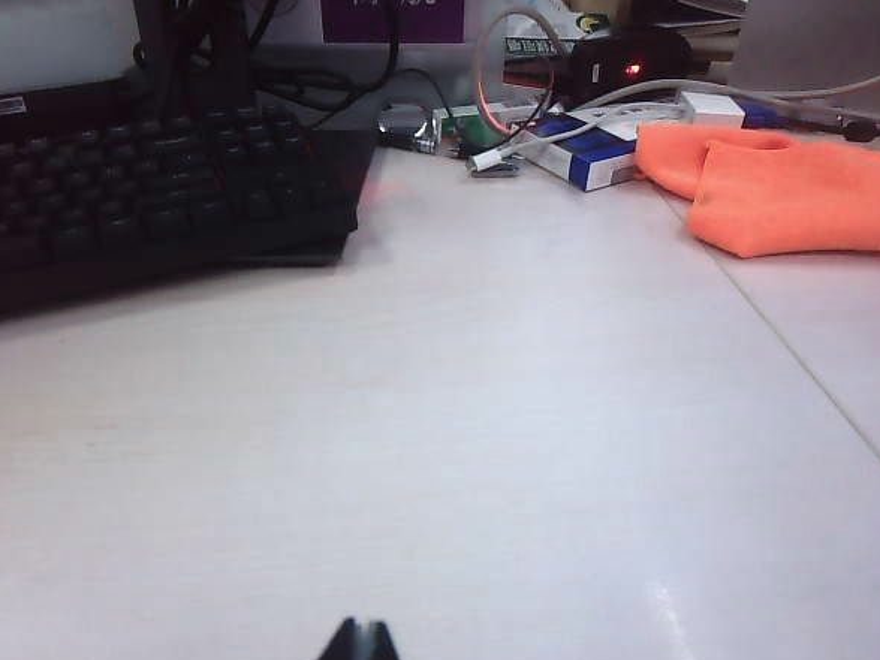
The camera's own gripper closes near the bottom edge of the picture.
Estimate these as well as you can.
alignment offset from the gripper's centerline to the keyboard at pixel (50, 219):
20cm to the left, 3cm down.
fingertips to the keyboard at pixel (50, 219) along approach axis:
29cm.
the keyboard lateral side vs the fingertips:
Left.
